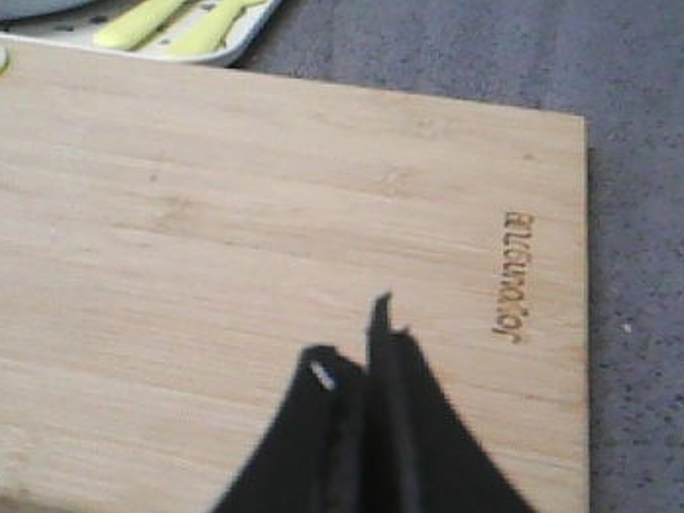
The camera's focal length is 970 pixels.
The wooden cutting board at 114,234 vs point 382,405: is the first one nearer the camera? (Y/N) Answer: N
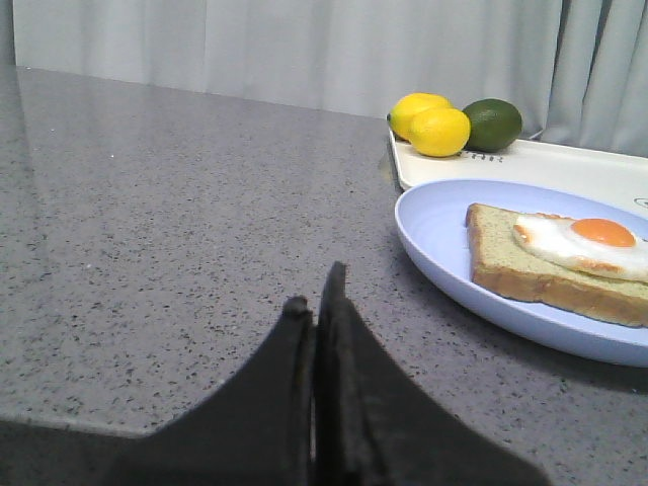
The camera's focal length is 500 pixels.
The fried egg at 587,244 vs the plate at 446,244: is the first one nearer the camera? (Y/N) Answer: Y
